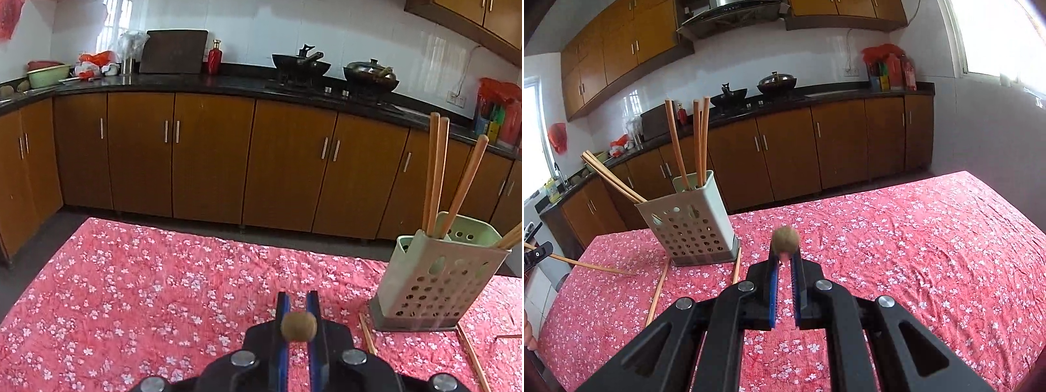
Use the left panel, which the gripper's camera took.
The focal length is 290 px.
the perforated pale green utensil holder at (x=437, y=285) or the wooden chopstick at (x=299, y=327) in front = wooden chopstick
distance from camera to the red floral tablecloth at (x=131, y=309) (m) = 0.288
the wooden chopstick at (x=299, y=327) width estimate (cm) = 1.2
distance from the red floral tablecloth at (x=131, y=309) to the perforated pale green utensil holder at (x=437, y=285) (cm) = 34.7
